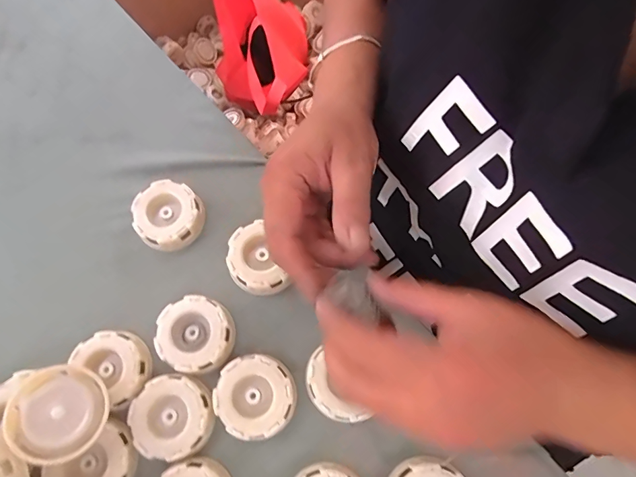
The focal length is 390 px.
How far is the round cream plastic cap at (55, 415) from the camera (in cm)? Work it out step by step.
Opposite edges: (2, 416), (109, 416)
Actual size ≈ 7.7 cm
Apparent size = 109 - 2 = 107 px
Depth = focal length · actual size / apparent size = 390 · 7.7 / 107 = 28.1 cm
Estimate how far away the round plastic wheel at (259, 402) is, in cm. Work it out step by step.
Opposite edges: (253, 354), (253, 441)
Actual size ≈ 6.8 cm
Apparent size = 441 - 354 = 87 px
Depth = focal length · actual size / apparent size = 390 · 6.8 / 87 = 30.5 cm
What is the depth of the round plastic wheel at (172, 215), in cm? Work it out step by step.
Opposite edges: (131, 214), (206, 214)
Actual size ≈ 6.8 cm
Apparent size = 206 - 131 = 75 px
Depth = focal length · actual size / apparent size = 390 · 6.8 / 75 = 35.4 cm
